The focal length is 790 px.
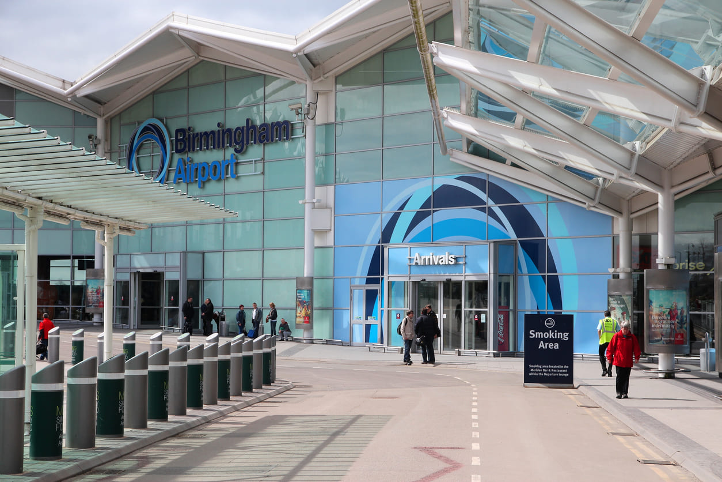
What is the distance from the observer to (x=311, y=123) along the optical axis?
33906 millimetres

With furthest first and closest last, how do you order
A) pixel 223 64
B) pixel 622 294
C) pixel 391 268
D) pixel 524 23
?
pixel 223 64 > pixel 391 268 > pixel 622 294 > pixel 524 23

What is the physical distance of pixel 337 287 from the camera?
3359cm

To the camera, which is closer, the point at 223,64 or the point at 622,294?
the point at 622,294

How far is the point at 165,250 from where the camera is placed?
40031 millimetres

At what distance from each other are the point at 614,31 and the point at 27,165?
9.10 m

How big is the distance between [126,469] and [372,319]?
78.6 ft

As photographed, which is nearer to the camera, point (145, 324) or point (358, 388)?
point (358, 388)

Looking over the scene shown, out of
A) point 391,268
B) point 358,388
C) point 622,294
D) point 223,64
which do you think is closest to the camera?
point 358,388

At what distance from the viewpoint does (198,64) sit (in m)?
38.5

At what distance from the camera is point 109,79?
38500 mm

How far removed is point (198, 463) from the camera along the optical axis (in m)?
8.76

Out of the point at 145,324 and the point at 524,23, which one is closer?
the point at 524,23

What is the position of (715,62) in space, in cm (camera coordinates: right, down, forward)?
(564, -283, 1261)

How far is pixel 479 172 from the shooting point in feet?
98.2

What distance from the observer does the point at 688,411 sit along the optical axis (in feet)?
44.9

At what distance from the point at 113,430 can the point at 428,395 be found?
8001 mm

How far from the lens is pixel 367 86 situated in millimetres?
33000

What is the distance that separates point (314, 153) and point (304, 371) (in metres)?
14.2

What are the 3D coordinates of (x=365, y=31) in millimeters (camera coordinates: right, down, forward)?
(168, -8111, 30859)

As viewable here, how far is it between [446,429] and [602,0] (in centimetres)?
694

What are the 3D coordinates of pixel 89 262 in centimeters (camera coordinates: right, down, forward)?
(-1531, 119, 4478)

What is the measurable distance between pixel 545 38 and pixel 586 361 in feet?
46.8
